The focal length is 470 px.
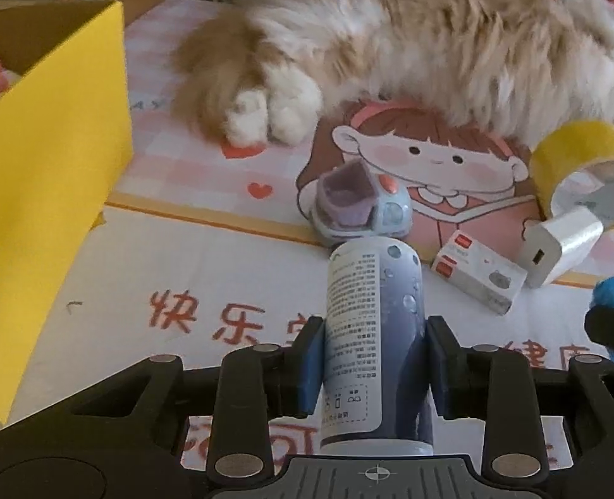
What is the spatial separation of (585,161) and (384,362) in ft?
0.784

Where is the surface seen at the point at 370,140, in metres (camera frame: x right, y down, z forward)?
(0.049, -0.086, 0.365)

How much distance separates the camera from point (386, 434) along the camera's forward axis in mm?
110

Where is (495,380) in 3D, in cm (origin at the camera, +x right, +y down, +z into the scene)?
(3.5, 2.6, 8.4)

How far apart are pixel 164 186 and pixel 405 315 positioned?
22.3cm

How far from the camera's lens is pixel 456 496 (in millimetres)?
55

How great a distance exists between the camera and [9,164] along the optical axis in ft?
0.572

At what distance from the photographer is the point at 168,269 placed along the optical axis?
0.861ft

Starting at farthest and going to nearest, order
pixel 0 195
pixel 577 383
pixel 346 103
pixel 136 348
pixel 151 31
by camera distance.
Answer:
pixel 151 31 → pixel 346 103 → pixel 136 348 → pixel 0 195 → pixel 577 383

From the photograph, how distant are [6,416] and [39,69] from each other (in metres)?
0.162

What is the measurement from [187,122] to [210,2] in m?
0.278

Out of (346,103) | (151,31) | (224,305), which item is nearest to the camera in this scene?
(224,305)

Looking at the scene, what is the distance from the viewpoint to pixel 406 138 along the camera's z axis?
375 mm

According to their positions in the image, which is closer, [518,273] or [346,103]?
[518,273]

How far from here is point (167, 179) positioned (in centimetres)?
31.0

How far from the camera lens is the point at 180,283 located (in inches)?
10.10

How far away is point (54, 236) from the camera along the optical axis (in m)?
0.228

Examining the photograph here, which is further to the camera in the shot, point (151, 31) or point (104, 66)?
point (151, 31)

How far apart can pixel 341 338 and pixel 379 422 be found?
26mm

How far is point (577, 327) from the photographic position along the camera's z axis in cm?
25.9

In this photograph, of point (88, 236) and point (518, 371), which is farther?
point (88, 236)

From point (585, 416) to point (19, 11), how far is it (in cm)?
34.7

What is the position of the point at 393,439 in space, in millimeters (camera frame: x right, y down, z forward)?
(20, 47, 109)
